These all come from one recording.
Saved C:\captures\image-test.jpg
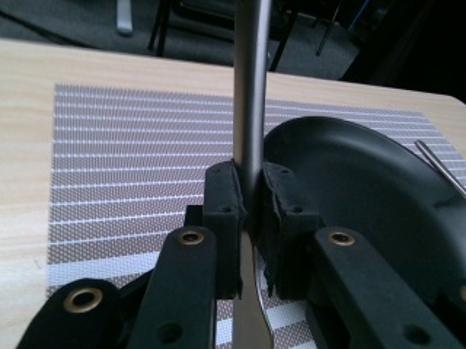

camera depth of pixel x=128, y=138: 9.2 inches.
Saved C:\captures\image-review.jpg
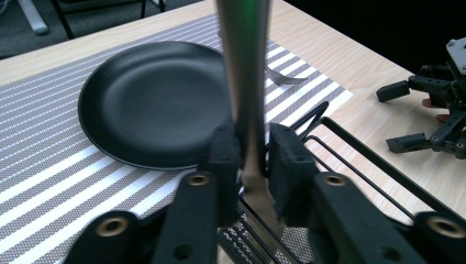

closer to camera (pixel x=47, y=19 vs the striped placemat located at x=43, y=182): The striped placemat located at x=43, y=182.
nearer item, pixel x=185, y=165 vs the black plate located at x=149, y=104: Pixel x=185, y=165.
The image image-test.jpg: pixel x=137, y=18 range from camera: 64.4 inches.
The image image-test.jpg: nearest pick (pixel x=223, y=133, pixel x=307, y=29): Pixel x=223, y=133.
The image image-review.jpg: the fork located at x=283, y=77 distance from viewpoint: 14.4 inches.
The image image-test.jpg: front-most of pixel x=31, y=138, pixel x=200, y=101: Pixel x=31, y=138.
